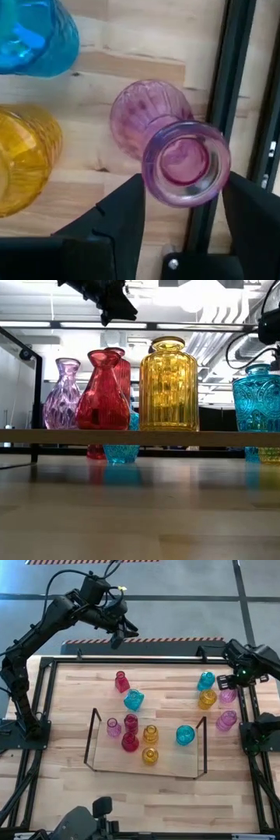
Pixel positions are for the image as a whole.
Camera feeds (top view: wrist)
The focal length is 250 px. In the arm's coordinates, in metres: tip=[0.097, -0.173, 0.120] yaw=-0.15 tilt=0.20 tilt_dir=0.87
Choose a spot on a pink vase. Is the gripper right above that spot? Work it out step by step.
Pink vase: pixel (171, 148)
Going straight down, the gripper lands at: (184, 183)
Gap right in the image ~ -0.008 m
Gap up in the image ~ 0.017 m
Image right, in the arm's axes = (cos(yaw), sin(yaw)) = (cos(-0.15), sin(-0.15)) = (0.989, -0.149)
Image up, in the arm's axes = (-sin(yaw), cos(yaw)) = (0.149, 0.989)
Move = gap right * image right + gap up * image up = -0.008 * (0.989, -0.149) + 0.017 * (0.149, 0.989) = (-0.005, 0.018) m
Goal = tip + move = (0.097, -0.173) + (-0.005, 0.018) = (0.092, -0.155) m
Distance to move = sqrt((-0.005)**2 + 0.018**2) = 0.019 m
Lined up (within 0.02 m)? 0.019 < 0.02, so yes
